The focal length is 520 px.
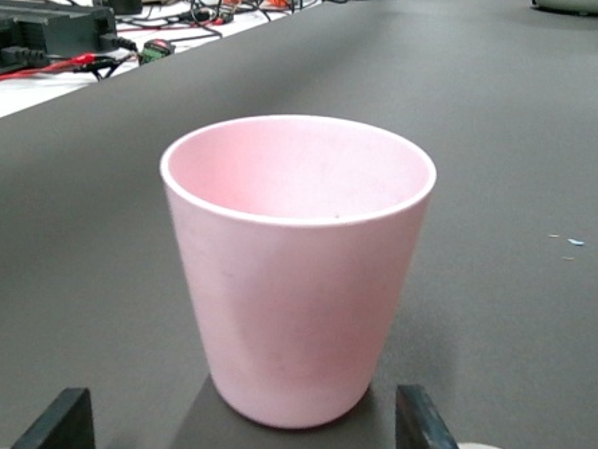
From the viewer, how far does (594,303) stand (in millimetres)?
226

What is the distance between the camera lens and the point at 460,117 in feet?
1.481

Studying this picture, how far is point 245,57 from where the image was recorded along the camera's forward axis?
647 mm

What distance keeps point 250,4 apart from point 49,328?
105.2 cm

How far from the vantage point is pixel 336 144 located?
17.4 cm

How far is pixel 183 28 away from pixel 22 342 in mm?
778

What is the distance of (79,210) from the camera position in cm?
28.6

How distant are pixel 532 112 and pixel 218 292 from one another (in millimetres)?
425

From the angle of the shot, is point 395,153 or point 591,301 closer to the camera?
point 395,153

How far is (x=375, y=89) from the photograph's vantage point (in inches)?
20.65

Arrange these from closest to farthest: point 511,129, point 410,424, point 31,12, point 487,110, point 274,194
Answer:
point 410,424 < point 274,194 < point 511,129 < point 487,110 < point 31,12

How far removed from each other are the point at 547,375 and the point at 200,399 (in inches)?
4.81

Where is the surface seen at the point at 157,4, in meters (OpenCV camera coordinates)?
(-0.316, -0.491, 1.147)

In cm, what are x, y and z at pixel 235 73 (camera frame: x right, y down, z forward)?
(-7.0, -16.8, 57.5)

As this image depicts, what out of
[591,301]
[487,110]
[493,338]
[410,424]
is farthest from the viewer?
[487,110]

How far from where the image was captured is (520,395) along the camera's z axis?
0.179 metres

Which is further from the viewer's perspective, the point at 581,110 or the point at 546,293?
the point at 581,110

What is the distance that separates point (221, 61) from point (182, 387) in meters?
0.514

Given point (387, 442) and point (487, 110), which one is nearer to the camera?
point (387, 442)

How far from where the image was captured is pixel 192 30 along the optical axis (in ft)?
2.812

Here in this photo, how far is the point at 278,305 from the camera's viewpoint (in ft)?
0.429

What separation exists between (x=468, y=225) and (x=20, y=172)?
10.90 inches

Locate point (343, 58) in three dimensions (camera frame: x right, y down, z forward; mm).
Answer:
(55, -207, 650)
